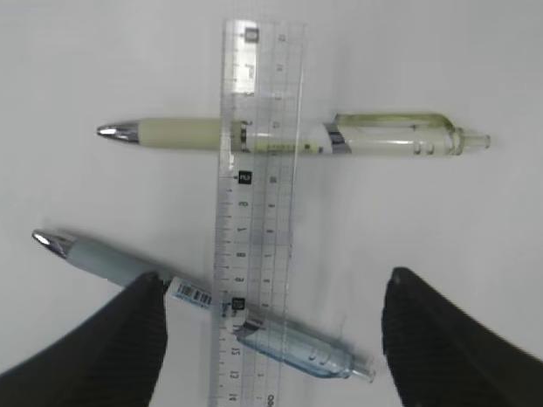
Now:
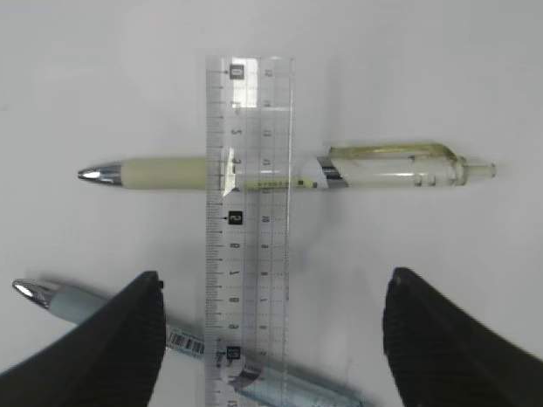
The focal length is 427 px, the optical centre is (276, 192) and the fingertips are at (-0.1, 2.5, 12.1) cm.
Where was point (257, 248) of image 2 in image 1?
[264, 207]
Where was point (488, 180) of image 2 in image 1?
[482, 150]
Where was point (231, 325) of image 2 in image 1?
[237, 278]
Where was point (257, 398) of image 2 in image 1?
[259, 347]
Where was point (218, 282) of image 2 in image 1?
[227, 238]
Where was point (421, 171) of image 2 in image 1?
[420, 140]
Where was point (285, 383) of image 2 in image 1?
[285, 335]
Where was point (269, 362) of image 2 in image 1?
[271, 314]
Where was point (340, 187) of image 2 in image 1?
[343, 152]
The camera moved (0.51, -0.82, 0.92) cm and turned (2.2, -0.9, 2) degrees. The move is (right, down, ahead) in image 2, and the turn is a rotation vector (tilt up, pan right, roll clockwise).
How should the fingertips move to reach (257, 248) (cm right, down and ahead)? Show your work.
Same point in image 1: (264, 207)
Lens distortion: small
Corrected for the turn = (264, 207) rotated by (-2.2, 0.9, -2) degrees = (272, 224)
Parallax in y = 224 - 248 = -24 px
Pixels from centre = 224 - 192 = 32 px
Depth = (focal length · move down - pixels from centre · move ahead) / parallax = (427 · (-0.82) - 32 · 0.92) / (-24) = (-350.14 - 29.44) / (-24) = -379.58 / (-24) = 15.8 cm
Right of the camera = (x - centre x) · depth / focal length = (257 - 276) · 15.8 / 427 = -0.7 cm
Down from the camera = (y - centre y) · depth / focal length = (248 - 192) · 15.8 / 427 = 2.1 cm
From the fingertips = (right, down, depth) - fingertips = (-0.7, 2.1, 15.8) - (-0.1, 2.5, 12.1) = (-0.6, -0.4, 3.7) cm
Would the fingertips close on that exact spot? no
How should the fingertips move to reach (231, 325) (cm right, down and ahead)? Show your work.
Same point in image 1: (237, 278)
Lens distortion: small
Corrected for the turn = (237, 278) rotated by (-2.2, 0.9, -2) degrees = (247, 296)
Parallax in y = 296 - 325 = -29 px
Pixels from centre = 296 - 192 = 104 px
Depth = (focal length · move down - pixels from centre · move ahead) / parallax = (427 · (-0.82) - 104 · 0.92) / (-29) = (-350.14 - 95.68) / (-29) = -445.82 / (-29) = 15.4 cm
Right of the camera = (x - centre x) · depth / focal length = (231 - 276) · 15.4 / 427 = -1.6 cm
Down from the camera = (y - centre y) · depth / focal length = (325 - 192) · 15.4 / 427 = 4.8 cm
From the fingertips = (right, down, depth) - fingertips = (-1.6, 4.8, 15.4) - (-0.1, 2.5, 12.1) = (-1.5, 2.3, 3.3) cm
Would the fingertips close on that exact spot? no
